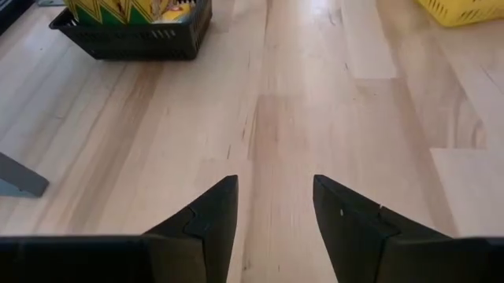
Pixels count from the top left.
lateral offset of the yellow-and-green crayon box at pixel (95, 12) from the gripper fingers?
Options: left: 17 centimeters | right: 17 centimeters
left: 17 centimeters

Relative to my fingertips, how far to the side is the yellow tray at pixel (455, 12)?
Options: right: 19 centimeters | left: 19 centimeters
right: 19 centimeters

From the tips of the fingers, how far forward along the approach axis is the yellow tray at pixel (455, 12)?
Options: 19 centimeters | 9 centimeters | 4 centimeters
19 centimeters

remaining fingertip advance to the yellow-and-green crayon box at pixel (95, 12)?
Options: 37 centimeters | 19 centimeters | 71 centimeters | 10 centimeters
19 centimeters

Which way, up or down in its own camera frame, should the end effector shift to point directly at the yellow-and-green crayon box at pixel (95, 12)?
Options: down | up
up

